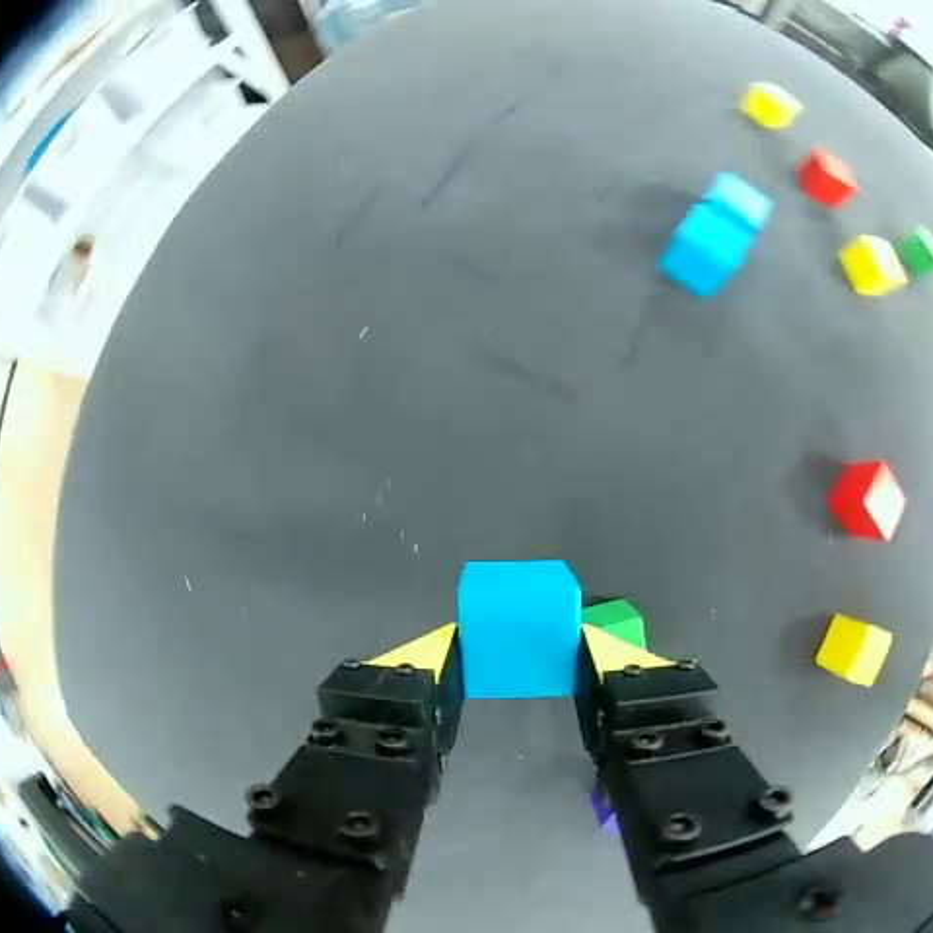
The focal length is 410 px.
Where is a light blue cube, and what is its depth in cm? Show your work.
Location: (519, 626)
Opposite edges: (459, 629), (580, 629)
Size in the image = 580 - 459 = 121 px
Physical size: about 3.1 cm
Depth = focal length * physical size / size in the image = 410 * 3.1 / 121 = 10.5 cm
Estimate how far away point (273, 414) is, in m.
0.18
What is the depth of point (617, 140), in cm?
18.5
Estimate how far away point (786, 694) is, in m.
0.17
